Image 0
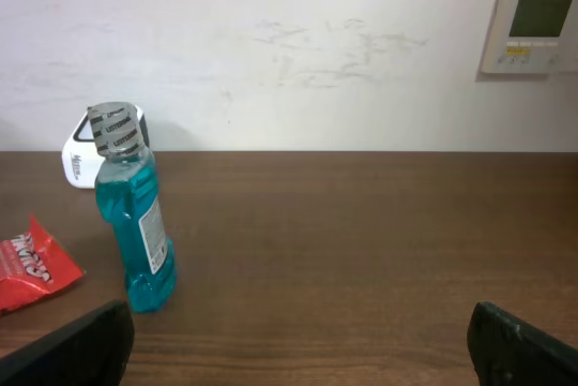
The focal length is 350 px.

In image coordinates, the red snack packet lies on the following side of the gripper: left.
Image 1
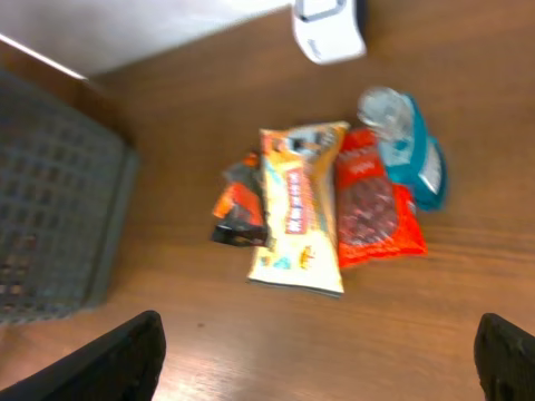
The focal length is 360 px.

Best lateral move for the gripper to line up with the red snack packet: right.
